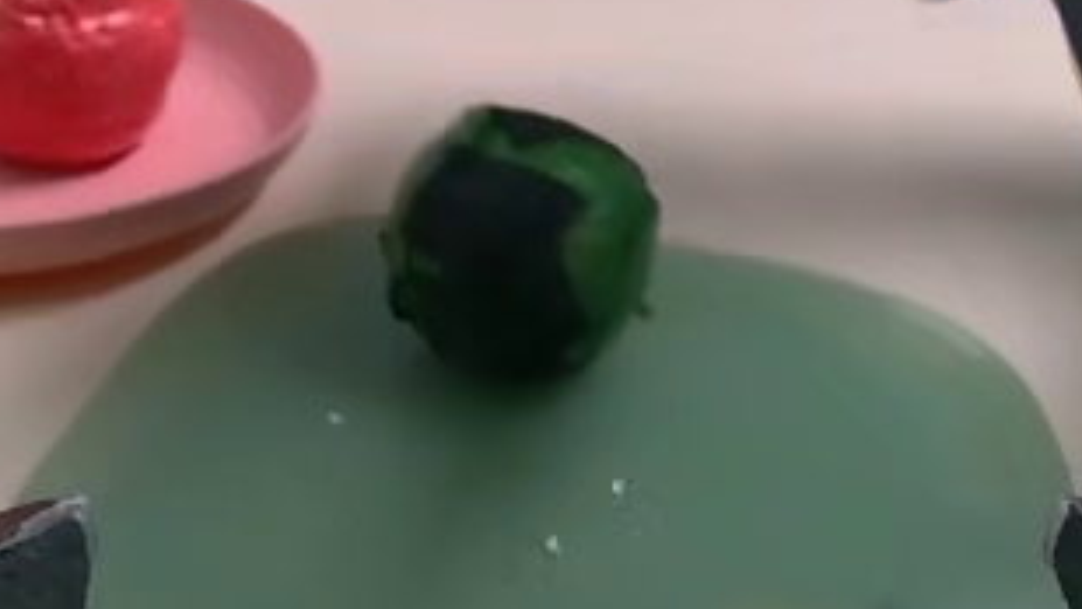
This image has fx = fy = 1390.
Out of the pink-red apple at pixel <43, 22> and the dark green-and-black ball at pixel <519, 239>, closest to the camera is the dark green-and-black ball.
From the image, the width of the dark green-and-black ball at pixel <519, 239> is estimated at 5.6 cm.
